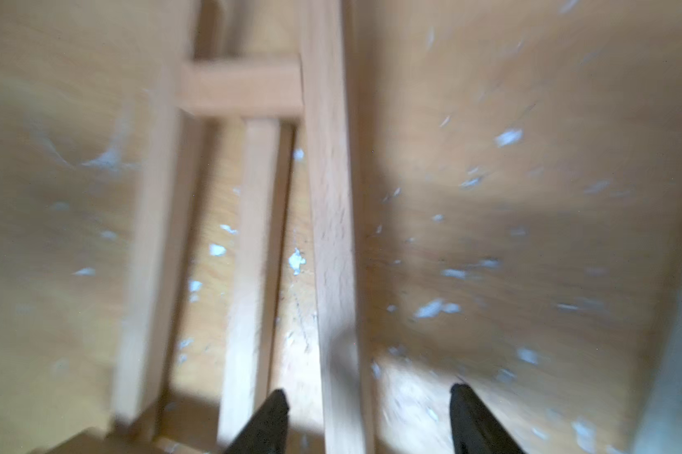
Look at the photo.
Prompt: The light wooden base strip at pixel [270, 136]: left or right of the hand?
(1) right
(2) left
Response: (2)

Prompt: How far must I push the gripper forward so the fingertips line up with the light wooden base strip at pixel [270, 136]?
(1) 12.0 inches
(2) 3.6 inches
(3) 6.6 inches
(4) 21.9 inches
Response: (2)

